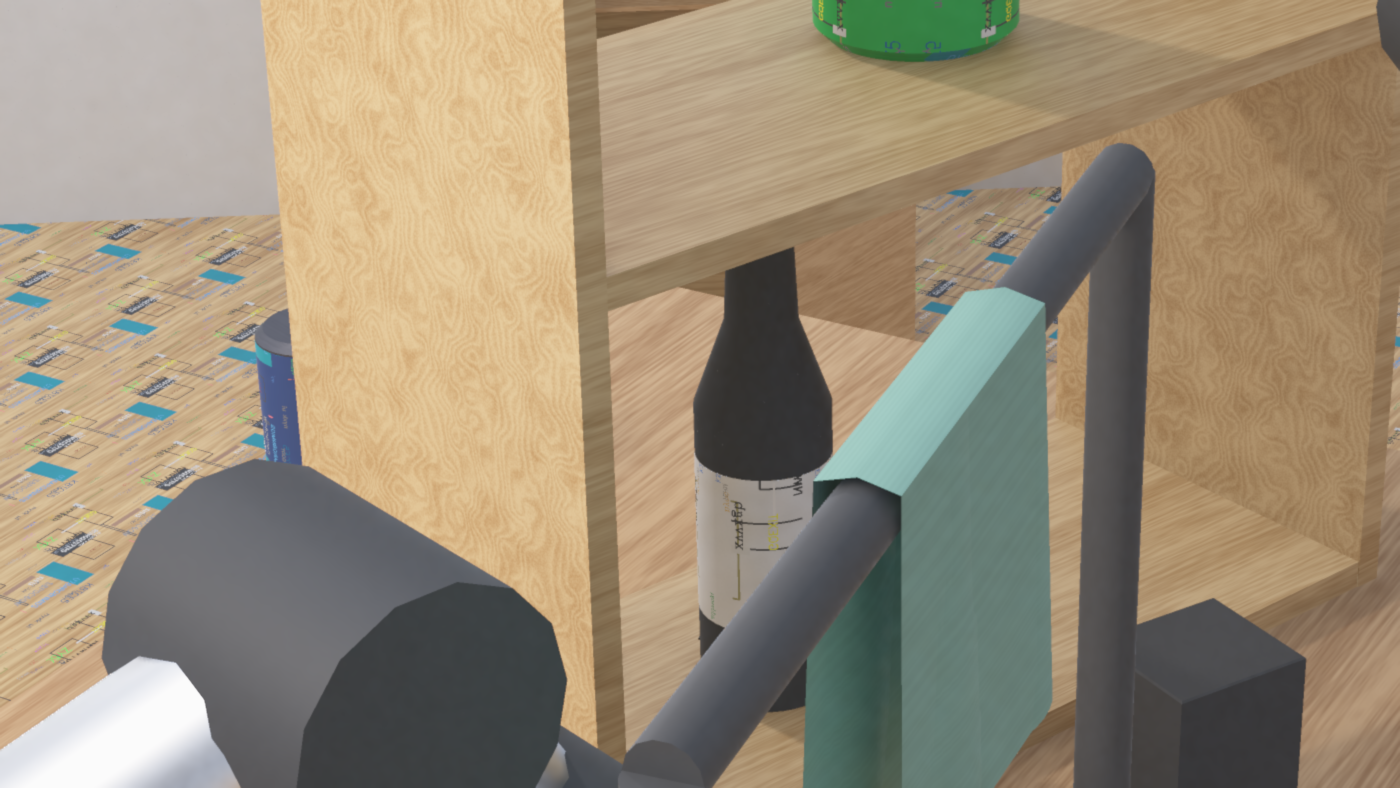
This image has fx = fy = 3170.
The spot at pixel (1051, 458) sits 1.61 m from the camera.
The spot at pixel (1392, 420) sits 3.44 m from the camera.
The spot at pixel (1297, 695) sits 1.28 m from the camera.
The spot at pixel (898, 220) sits 3.45 m from the camera.
